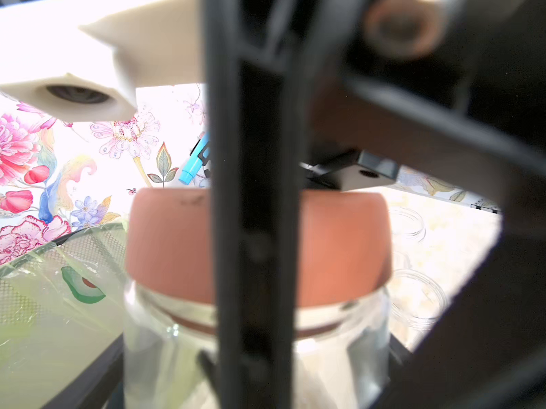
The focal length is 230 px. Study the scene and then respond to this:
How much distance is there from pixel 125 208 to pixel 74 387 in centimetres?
57.4

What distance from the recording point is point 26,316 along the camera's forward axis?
0.231 m

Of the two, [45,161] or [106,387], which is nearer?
[106,387]

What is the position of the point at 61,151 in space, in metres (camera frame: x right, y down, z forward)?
(-0.409, -0.096, 0.412)

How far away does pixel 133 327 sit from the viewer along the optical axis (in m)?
0.058

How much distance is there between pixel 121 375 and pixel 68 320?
0.895 ft

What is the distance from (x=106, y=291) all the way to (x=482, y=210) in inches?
30.52

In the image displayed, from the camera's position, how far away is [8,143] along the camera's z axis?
1.155ft

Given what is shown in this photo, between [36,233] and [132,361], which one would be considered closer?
[132,361]

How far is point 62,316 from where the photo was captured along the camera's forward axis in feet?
0.808

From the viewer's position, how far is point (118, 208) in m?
0.525

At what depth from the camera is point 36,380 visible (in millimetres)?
236

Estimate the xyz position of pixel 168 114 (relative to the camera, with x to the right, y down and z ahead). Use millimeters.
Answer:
(-270, -218, 568)

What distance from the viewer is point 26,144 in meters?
0.369

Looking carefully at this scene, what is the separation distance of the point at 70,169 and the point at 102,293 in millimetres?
308

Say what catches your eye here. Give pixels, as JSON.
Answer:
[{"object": "reddish-brown lid", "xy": [173, 244]}, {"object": "clear jar", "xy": [162, 354]}]

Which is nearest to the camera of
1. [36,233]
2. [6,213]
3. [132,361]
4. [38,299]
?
[132,361]

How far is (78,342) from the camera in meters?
0.257
